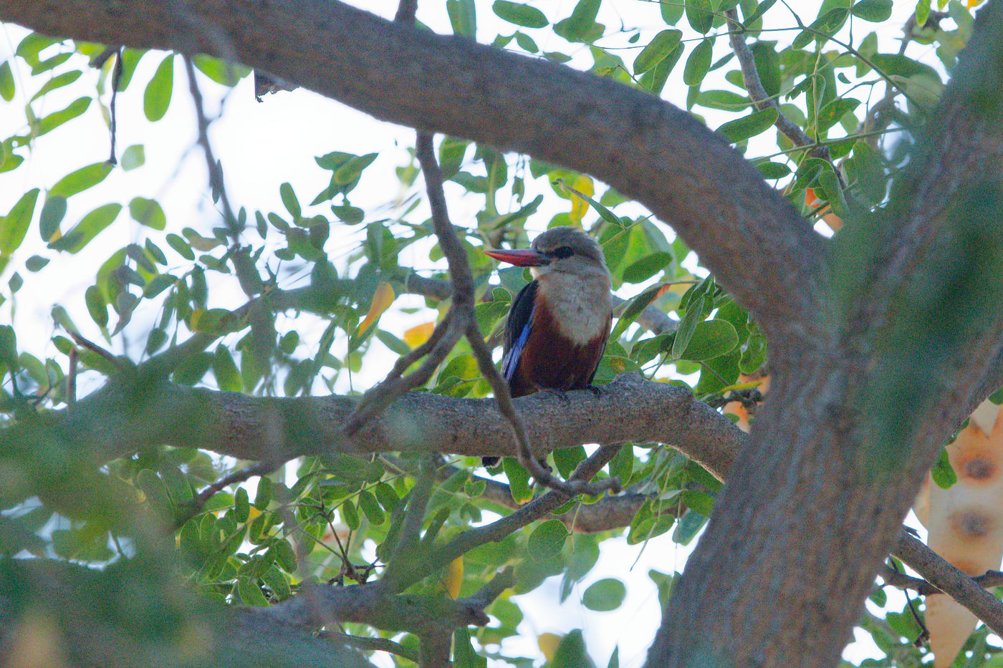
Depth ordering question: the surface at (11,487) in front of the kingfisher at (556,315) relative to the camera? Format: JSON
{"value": true}
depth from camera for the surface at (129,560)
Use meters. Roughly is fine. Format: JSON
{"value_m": 0.56}
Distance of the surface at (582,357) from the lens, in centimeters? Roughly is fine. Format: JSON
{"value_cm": 109}
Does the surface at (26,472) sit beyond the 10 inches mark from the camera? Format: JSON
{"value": true}
